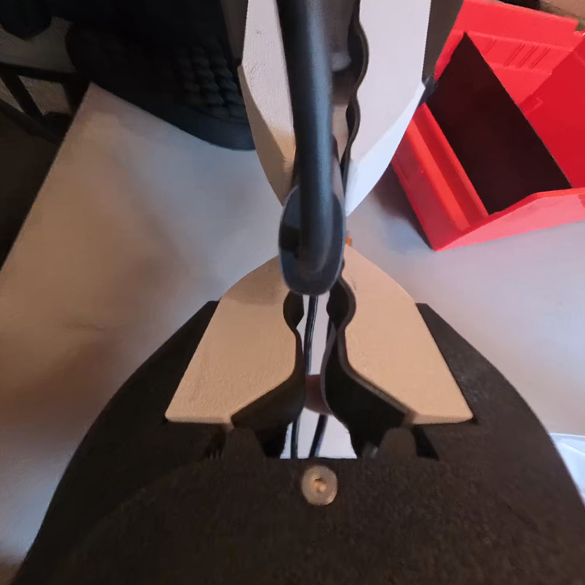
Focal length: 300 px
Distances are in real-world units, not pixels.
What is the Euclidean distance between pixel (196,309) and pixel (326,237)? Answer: The distance is about 160 millimetres.
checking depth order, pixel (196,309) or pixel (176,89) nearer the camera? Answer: Pixel (196,309), it seems.
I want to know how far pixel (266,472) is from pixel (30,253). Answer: About 221 millimetres apart.
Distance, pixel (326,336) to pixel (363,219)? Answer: That's roughly 114 millimetres.
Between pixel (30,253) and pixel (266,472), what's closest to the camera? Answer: It's pixel (266,472).
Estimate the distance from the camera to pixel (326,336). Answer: The camera is 221 millimetres from pixel (326,336).
